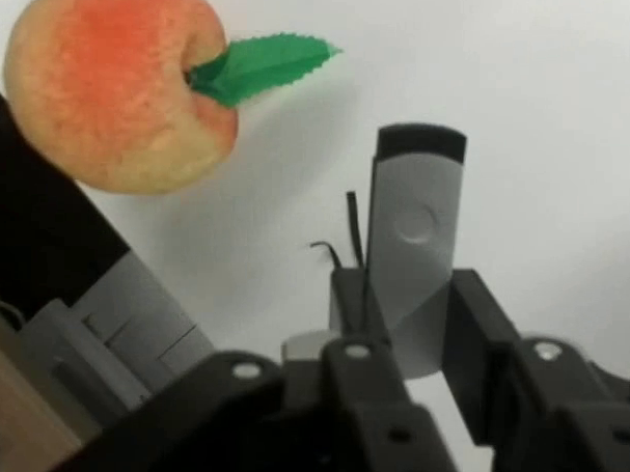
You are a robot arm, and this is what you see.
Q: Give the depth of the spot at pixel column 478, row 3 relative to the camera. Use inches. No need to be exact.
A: ~11 inches.
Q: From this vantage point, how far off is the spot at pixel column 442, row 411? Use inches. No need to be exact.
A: ~12 inches.
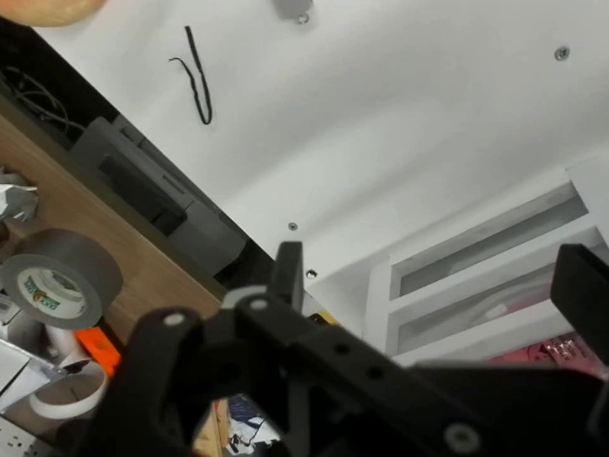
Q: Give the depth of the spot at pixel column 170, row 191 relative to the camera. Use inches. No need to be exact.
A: ~40 inches.
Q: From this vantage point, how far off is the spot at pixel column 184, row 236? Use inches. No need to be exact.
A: ~41 inches.
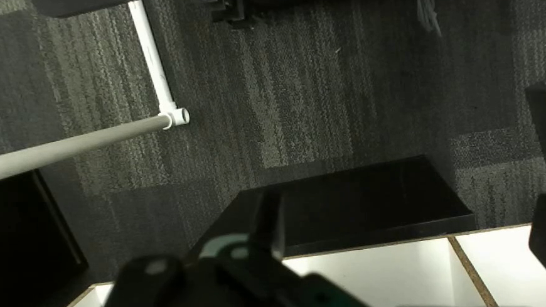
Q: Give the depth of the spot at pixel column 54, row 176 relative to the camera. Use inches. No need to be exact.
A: ~54 inches.
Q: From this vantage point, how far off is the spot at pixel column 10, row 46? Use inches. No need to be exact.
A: ~52 inches.
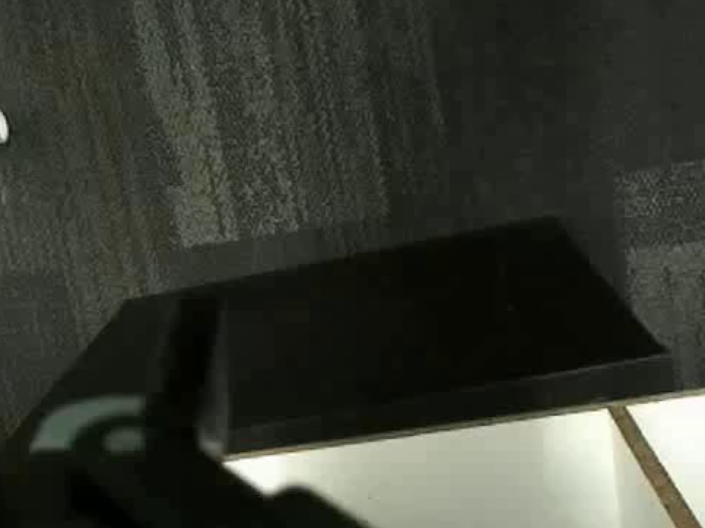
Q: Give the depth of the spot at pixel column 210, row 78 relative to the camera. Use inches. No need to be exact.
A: ~47 inches.
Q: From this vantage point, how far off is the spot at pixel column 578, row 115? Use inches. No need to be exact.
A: ~47 inches.
